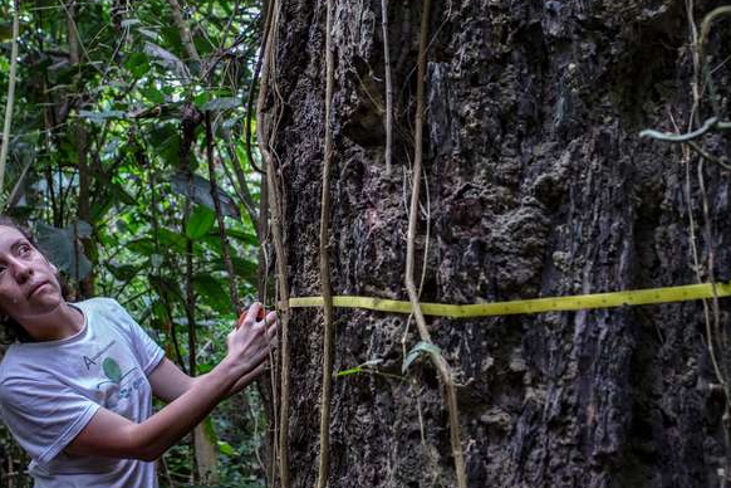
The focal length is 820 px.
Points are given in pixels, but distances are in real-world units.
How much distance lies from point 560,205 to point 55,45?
116 inches

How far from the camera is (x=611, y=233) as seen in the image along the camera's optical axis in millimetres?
1009

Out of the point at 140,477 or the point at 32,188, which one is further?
the point at 32,188

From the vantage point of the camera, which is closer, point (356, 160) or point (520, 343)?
point (520, 343)

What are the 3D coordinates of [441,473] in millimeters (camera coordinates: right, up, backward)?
(101, -305, -1092)

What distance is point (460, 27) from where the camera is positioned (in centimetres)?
116

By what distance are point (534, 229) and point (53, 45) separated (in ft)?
9.67

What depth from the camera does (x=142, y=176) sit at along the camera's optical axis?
125 inches

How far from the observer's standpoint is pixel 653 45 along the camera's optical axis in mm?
1034

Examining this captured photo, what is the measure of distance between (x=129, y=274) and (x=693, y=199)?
2.50 meters

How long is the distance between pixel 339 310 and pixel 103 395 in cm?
92

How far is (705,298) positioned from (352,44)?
62cm

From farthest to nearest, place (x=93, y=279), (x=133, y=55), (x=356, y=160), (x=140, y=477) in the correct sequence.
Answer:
(x=93, y=279), (x=133, y=55), (x=140, y=477), (x=356, y=160)

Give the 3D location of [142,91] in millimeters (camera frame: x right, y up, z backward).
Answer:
(-671, 460, -2425)

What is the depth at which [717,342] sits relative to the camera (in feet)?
3.04

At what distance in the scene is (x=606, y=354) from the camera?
99 cm

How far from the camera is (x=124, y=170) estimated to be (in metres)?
3.52

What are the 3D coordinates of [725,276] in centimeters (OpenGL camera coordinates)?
(40, -4, -94)

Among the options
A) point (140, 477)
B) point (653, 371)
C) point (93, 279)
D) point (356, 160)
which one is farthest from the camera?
point (93, 279)

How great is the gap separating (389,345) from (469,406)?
0.48 feet

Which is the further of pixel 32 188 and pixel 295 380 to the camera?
pixel 32 188

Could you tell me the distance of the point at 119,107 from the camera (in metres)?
2.86

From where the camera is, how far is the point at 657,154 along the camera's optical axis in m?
1.01
